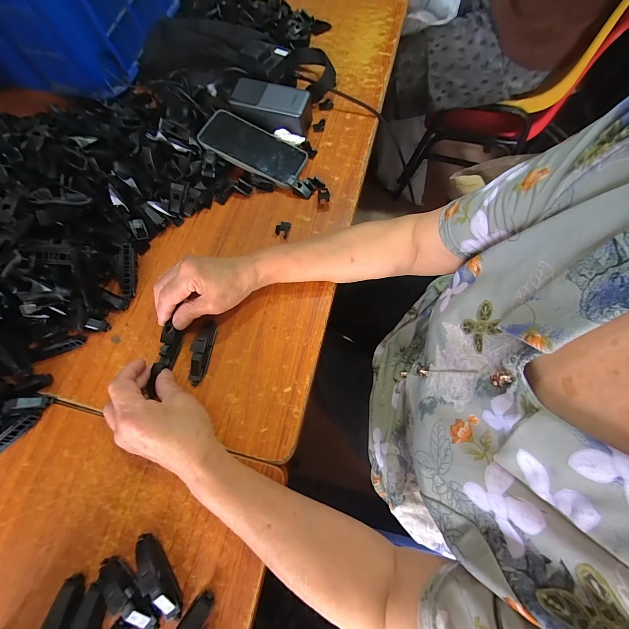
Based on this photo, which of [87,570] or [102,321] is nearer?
[87,570]

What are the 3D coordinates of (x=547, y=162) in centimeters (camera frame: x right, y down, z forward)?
(17.9, -11.7, 21.9)

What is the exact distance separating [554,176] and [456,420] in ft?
0.666

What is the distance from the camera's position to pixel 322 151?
486mm

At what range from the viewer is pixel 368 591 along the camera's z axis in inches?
9.39

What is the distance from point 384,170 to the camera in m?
1.148

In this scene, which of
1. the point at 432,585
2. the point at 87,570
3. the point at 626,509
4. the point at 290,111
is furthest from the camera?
the point at 290,111

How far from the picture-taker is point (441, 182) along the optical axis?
43.50 inches

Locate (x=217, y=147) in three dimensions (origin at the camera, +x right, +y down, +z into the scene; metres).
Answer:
(-0.152, -0.261, 0.444)

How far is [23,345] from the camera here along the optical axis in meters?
0.373

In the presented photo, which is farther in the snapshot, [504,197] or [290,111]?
[290,111]

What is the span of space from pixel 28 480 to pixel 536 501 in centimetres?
49.7

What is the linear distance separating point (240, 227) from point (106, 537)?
41.2 cm

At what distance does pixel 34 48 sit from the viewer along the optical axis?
1.580ft

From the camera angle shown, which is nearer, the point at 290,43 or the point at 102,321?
the point at 102,321

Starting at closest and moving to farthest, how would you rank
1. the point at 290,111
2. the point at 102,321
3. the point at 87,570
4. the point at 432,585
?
1. the point at 432,585
2. the point at 87,570
3. the point at 102,321
4. the point at 290,111

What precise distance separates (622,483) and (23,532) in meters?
0.523

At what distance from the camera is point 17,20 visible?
1.453ft

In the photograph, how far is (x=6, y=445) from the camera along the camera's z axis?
1.104 feet

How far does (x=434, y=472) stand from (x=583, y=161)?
26.1 centimetres

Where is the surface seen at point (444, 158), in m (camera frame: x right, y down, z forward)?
(0.459, -0.551, 1.007)

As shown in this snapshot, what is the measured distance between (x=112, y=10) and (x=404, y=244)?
648 millimetres

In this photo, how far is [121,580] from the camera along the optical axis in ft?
0.946
